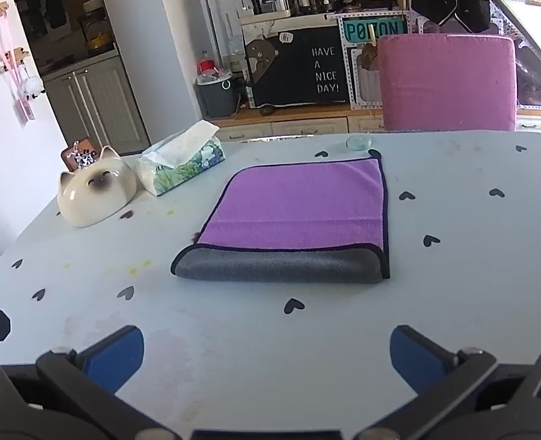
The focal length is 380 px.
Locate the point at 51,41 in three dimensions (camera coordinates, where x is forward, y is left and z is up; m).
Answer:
(2.749, 1.954, 1.625)

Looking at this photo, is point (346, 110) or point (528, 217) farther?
point (346, 110)

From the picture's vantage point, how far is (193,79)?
7.946 feet

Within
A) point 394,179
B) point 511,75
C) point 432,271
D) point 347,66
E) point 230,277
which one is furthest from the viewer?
point 347,66

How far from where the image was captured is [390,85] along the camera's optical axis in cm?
181.8

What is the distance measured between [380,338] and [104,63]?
2.659 m

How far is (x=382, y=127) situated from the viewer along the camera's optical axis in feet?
7.312

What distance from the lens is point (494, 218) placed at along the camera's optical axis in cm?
51.1

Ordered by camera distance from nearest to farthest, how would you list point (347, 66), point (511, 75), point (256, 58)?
point (511, 75) < point (347, 66) < point (256, 58)

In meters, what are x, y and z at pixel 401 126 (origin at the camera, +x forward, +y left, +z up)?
(1.894, -0.692, 0.495)

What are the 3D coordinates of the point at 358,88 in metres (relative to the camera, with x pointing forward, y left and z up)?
(2.119, -0.516, 0.777)

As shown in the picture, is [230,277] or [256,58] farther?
[256,58]

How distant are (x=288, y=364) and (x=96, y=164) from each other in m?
0.552

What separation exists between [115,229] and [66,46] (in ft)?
9.609

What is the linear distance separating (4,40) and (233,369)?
4.722 feet

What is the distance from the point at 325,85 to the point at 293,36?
363 millimetres

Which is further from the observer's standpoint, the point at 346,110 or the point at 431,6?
the point at 346,110

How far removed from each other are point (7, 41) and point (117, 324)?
1278 millimetres

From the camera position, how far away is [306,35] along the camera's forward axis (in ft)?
6.774

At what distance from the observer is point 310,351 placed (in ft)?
1.320

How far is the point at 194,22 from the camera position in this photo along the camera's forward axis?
2370 mm

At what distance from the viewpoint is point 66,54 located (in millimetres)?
2744

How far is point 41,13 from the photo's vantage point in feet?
8.588
